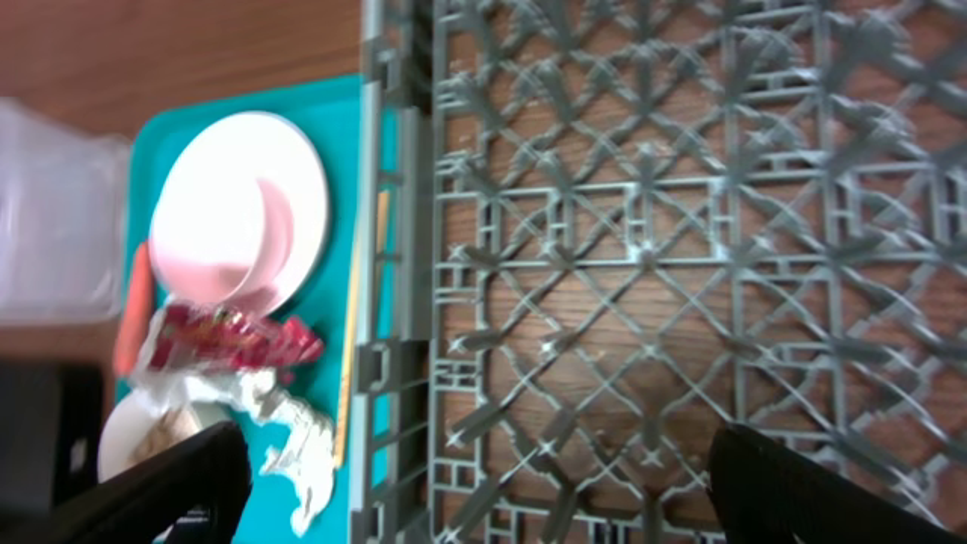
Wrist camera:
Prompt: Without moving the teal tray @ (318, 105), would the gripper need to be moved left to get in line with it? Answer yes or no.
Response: yes

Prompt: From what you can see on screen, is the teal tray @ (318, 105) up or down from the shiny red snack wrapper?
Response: up

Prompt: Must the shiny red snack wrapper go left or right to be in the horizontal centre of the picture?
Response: right

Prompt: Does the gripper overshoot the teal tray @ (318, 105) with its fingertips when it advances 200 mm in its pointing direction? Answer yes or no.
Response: no

